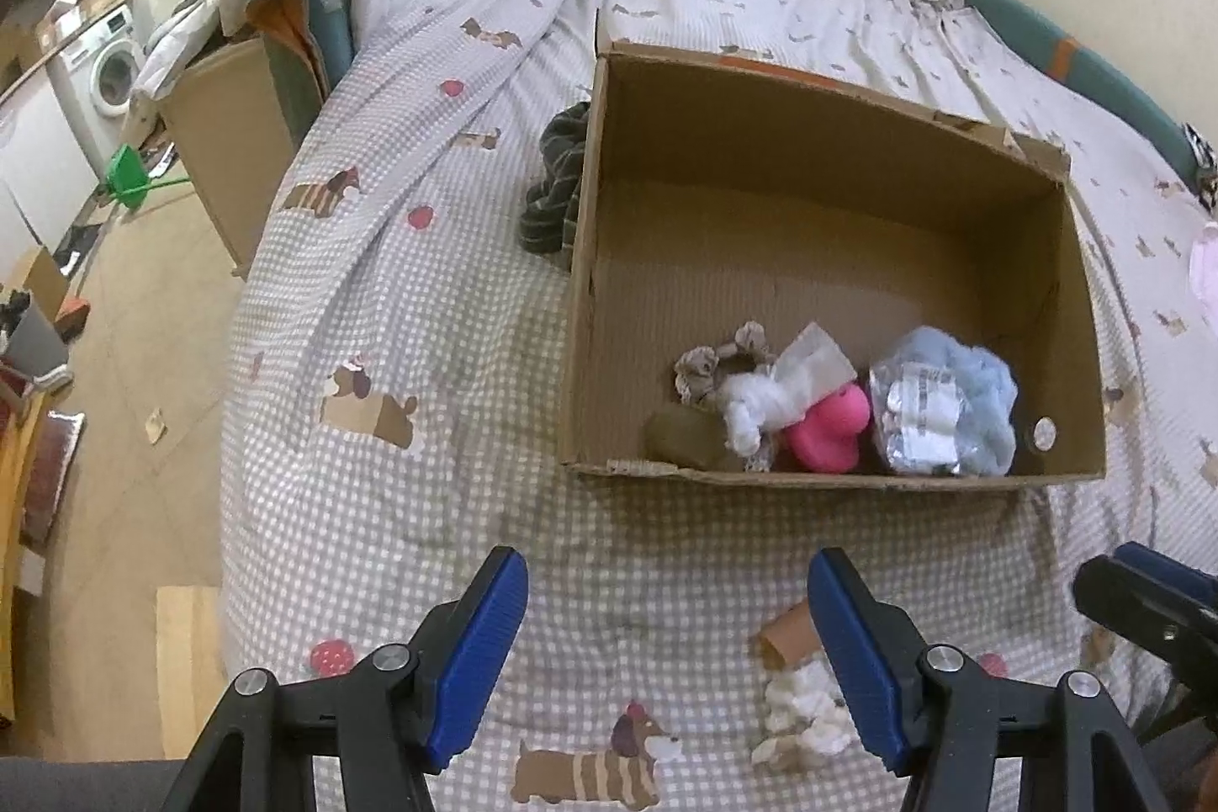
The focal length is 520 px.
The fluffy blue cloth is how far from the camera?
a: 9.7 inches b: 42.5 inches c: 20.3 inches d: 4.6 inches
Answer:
a: 9.7 inches
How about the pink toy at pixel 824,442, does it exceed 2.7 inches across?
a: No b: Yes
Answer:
a: No
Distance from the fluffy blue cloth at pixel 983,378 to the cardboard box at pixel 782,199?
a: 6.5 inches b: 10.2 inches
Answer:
a: 6.5 inches
